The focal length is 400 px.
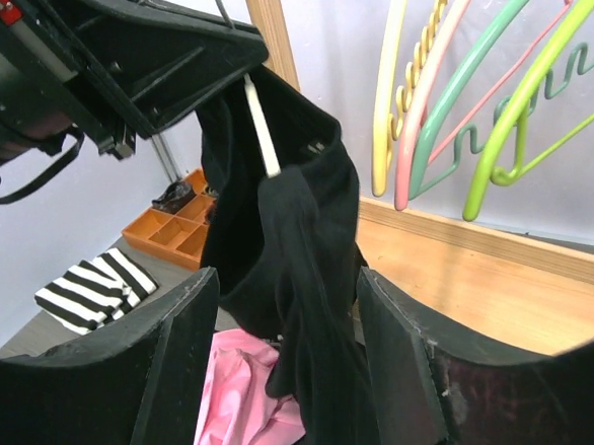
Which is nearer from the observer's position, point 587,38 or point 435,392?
point 435,392

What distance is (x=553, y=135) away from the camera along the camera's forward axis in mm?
622

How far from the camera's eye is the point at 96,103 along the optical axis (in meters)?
0.208

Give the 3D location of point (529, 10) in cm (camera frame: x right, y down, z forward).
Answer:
(31.3, -28.4, 53.7)

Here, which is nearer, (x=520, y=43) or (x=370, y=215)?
(x=520, y=43)

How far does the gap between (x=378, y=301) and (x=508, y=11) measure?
0.799ft

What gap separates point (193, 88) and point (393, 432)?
198 millimetres

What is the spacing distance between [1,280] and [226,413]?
26.03 inches

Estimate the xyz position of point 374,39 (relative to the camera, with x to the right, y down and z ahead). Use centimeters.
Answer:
(12.7, -30.0, 65.4)

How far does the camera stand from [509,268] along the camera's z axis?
662 millimetres

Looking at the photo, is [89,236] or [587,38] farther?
[89,236]

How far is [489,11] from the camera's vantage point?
55.9 cm

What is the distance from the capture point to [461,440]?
0.209 feet

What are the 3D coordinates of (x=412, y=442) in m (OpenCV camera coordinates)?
(0.024, 0.047, 0.083)

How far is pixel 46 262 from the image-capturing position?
33.19 inches

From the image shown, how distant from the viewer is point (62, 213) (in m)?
0.864

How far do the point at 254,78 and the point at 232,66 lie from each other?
19 mm

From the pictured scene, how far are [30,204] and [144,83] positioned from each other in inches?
29.79

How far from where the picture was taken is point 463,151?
0.708 m

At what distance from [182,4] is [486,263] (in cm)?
73.7

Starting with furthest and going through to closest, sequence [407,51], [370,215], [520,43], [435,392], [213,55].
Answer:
[370,215], [407,51], [520,43], [213,55], [435,392]

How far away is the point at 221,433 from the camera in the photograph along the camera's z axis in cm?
36.4

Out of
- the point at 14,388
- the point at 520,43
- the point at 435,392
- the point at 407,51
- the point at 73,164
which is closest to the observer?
the point at 14,388
